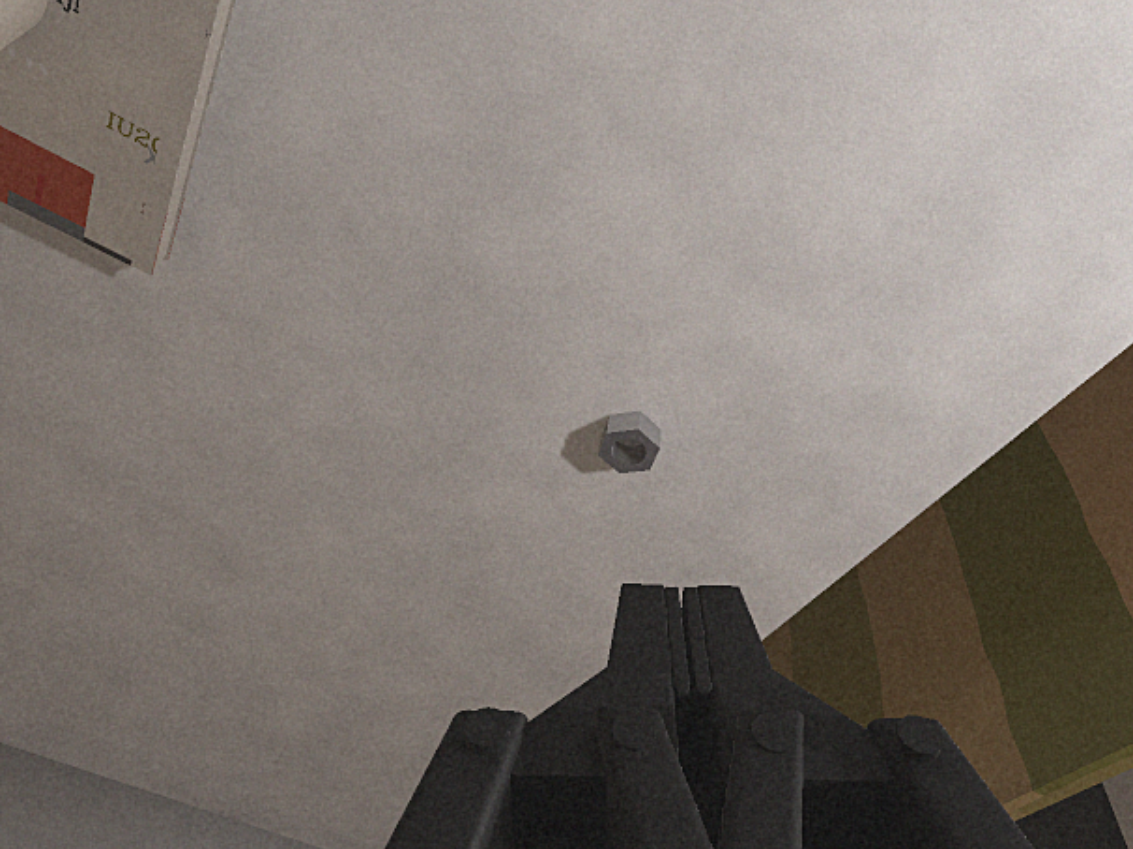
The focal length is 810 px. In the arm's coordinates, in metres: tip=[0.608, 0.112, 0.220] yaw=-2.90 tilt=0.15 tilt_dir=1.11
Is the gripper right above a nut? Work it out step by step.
Nut: pixel (629, 453)
Going straight down, the gripper lands at: (695, 48)
Gap right in the picture ≈ -0.016 m
Gap up in the picture ≈ -0.229 m
Picture right, in the arm's axes = (cos(yaw), sin(yaw)) = (cos(-2.90), sin(-2.90)) = (-0.971, -0.239)
Picture up, in the arm's axes = (-sin(yaw), cos(yaw)) = (0.239, -0.971)
Move = gap right × picture right + gap up × picture up = -0.016 × (-0.971, -0.239) + (-0.229) × (0.239, -0.971) = (-0.039, 0.226) m
Target = tip + move = (0.608, 0.112) + (-0.039, 0.226) = (0.569, 0.338) m
Length of the move = √((-0.039)² + 0.226²) = 0.229 m
Lined up (within 0.02 m)? 0.229 ≥ 0.02, so no
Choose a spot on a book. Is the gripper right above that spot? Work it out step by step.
Book: pixel (114, 96)
Going straight down, the gripper lands at: (695, 48)
Gap right in the picture ≈ -0.261 m
Gap up in the picture ≈ -0.030 m
Picture right, in the arm's axes = (cos(yaw), sin(yaw)) = (cos(-2.90), sin(-2.90)) = (-0.971, -0.239)
Picture up, in the arm's axes = (-sin(yaw), cos(yaw)) = (0.239, -0.971)
Move = gap right × picture right + gap up × picture up = -0.261 × (-0.971, -0.239) + (-0.030) × (0.239, -0.971) = (0.246, 0.092) m
Target = tip + move = (0.608, 0.112) + (0.246, 0.092) = (0.854, 0.204) m
Length of the move = √(0.246² + 0.092²) = 0.263 m
Lined up (within 0.02 m)? 0.263 ≥ 0.02, so no
